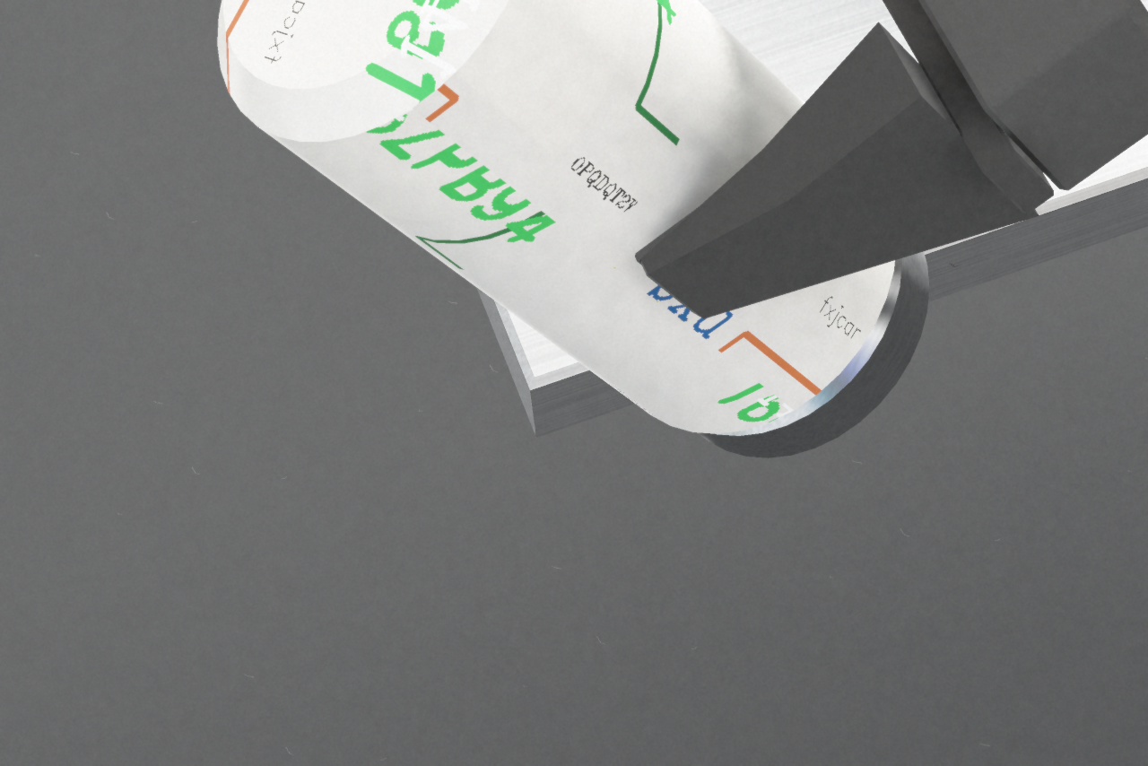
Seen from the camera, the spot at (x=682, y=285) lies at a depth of 49 cm.
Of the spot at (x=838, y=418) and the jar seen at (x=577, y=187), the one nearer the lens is the jar seen at (x=577, y=187).
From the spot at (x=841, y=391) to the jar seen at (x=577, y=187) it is 9 cm.
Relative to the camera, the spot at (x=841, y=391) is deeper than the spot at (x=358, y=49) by 9 cm.
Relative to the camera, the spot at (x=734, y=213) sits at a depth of 47 cm.
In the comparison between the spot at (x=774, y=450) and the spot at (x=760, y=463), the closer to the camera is the spot at (x=774, y=450).
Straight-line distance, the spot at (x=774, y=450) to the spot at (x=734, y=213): 9 cm.
